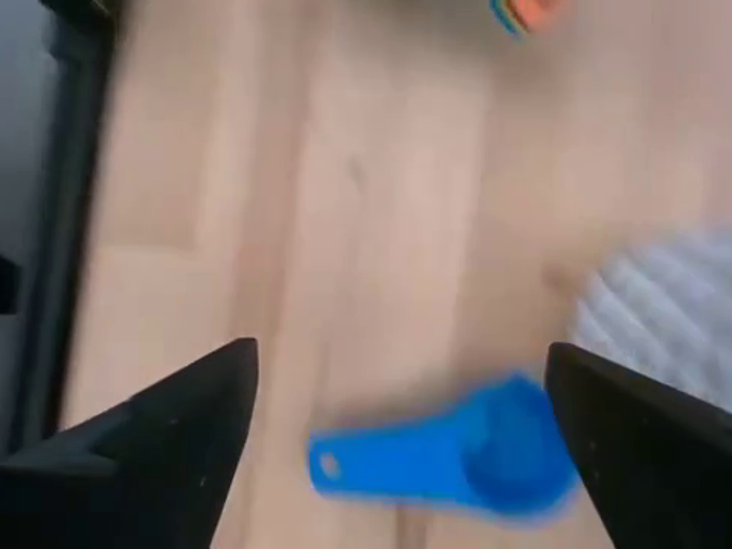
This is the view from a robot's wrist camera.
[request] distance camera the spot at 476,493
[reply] 23.4 cm
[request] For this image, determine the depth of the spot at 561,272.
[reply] 27.7 cm
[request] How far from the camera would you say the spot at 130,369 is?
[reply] 23.9 cm
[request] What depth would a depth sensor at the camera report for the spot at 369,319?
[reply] 25.9 cm
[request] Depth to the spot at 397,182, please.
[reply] 26.1 cm
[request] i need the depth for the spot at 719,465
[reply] 6.2 cm
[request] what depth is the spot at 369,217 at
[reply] 25.9 cm
